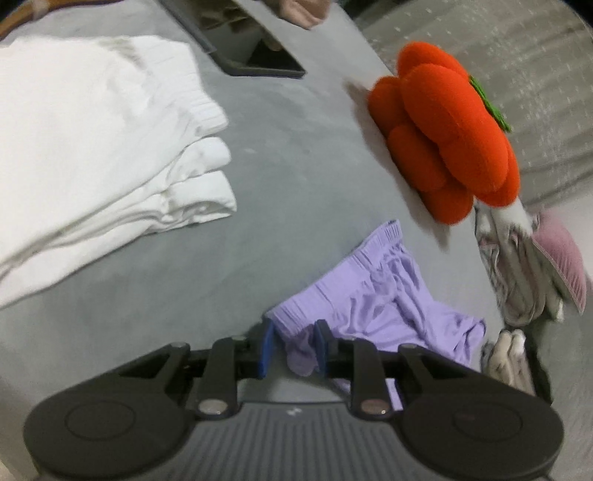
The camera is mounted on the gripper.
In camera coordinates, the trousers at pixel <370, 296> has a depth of 8.6 in.
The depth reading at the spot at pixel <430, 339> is 10.7 in.
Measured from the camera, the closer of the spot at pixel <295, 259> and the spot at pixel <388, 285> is the spot at pixel <295, 259>.
